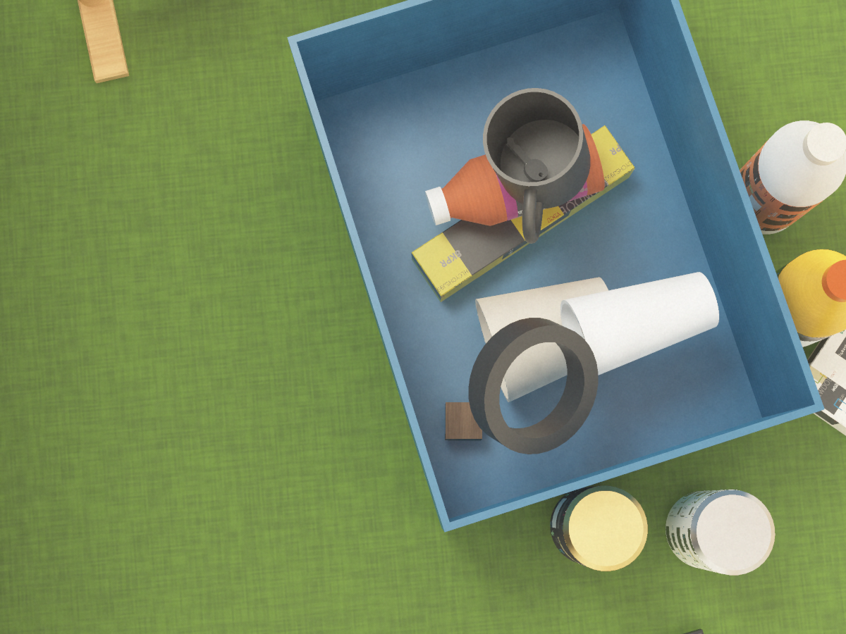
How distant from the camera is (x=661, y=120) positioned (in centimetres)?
125.2

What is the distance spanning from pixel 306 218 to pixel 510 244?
7.30 inches

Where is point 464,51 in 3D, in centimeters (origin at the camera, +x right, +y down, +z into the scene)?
(3.7, -23.7, 125.9)

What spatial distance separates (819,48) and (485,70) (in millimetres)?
302

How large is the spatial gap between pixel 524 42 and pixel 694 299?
0.309 metres

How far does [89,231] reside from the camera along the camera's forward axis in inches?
49.38

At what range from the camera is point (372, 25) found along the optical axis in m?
1.118

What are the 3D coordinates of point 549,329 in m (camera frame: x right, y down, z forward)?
(0.095, 0.009, 1.059)

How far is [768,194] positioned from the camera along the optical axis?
1142 mm

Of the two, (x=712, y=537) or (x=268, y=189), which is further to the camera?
(x=268, y=189)

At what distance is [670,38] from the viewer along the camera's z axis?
3.740 feet

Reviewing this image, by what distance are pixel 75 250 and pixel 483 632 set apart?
0.489 metres

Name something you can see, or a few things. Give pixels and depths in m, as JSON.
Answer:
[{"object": "cup", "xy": [641, 318], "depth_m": 1.101}, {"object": "mug", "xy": [541, 140], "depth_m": 1.152}]

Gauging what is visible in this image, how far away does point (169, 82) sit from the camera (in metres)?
1.272

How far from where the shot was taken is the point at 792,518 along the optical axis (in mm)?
1221

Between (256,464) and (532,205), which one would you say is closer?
(532,205)

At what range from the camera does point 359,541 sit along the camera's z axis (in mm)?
1219
